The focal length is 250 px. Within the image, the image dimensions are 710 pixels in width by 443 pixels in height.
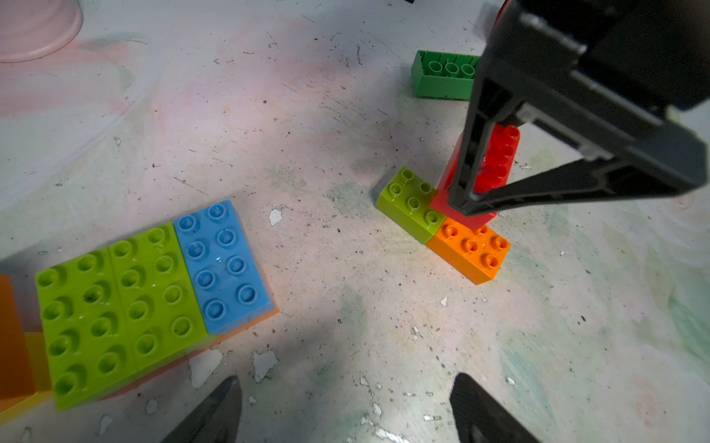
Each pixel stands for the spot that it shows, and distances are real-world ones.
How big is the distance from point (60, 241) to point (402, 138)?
0.852ft

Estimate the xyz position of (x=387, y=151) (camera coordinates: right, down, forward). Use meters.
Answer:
(0.035, -0.068, 0.214)

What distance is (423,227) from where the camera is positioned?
173 millimetres

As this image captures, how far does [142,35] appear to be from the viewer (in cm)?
22.8

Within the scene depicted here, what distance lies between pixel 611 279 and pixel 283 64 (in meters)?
0.331

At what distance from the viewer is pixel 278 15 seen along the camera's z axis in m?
0.255

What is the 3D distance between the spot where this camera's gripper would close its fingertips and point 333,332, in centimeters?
6.9

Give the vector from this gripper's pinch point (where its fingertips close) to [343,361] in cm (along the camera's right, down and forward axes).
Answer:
(-0.2, 2.3, 6.3)

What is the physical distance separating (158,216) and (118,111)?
3.87 inches

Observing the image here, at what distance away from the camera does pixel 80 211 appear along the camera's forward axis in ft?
0.564

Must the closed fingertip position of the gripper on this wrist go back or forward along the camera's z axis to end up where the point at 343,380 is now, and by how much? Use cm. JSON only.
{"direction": "forward", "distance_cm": 5.9}

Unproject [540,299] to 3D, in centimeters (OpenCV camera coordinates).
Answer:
(14.5, 4.4, 18.6)

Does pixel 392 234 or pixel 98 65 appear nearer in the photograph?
pixel 392 234

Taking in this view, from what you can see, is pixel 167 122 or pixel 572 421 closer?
pixel 572 421

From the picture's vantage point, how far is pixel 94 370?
0.364 feet

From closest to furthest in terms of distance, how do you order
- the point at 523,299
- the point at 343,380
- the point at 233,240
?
the point at 233,240 → the point at 343,380 → the point at 523,299

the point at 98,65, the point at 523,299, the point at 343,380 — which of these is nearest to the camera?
the point at 343,380

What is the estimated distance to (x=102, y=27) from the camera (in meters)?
0.227

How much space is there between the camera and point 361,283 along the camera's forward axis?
175mm

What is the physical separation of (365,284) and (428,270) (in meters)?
0.049

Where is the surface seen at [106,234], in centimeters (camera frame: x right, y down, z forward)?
(-16.3, -0.2, 16.9)

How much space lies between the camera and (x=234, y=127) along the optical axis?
0.206 m

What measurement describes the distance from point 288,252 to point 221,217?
0.053 metres

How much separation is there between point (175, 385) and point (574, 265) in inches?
11.58

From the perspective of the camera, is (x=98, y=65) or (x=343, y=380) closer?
(x=343, y=380)

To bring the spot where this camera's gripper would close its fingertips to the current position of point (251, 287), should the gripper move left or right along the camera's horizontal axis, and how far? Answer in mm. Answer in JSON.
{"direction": "left", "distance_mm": 48}

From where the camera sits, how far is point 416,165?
213 mm
